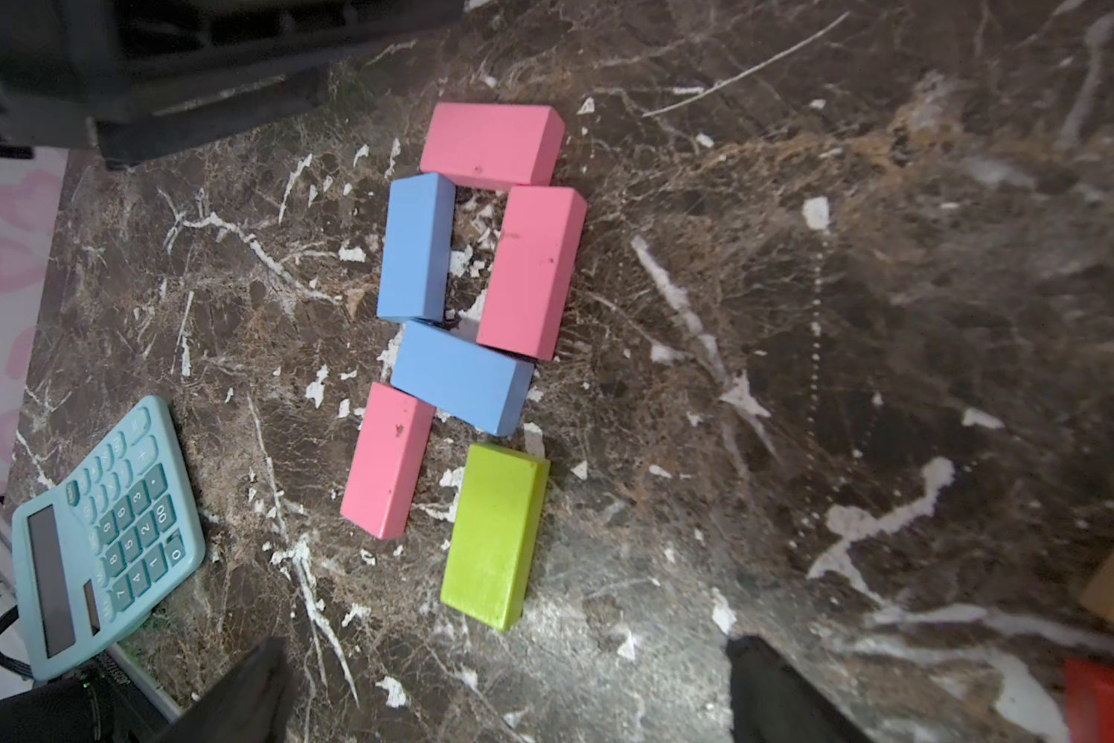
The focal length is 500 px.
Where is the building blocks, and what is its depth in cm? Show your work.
Position in the image: (477, 352)
Edges: (445, 412), (473, 341)
Size in pixels = √((473 - 445)² + (412 - 341)²) = 76 px
Actual size ≈ 2.9 cm
Distance = focal length × actual size / size in pixels = 500 × 2.9 / 76 = 19.1 cm
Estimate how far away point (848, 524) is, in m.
0.147
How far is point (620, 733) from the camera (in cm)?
17.5
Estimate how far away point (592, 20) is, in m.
0.204
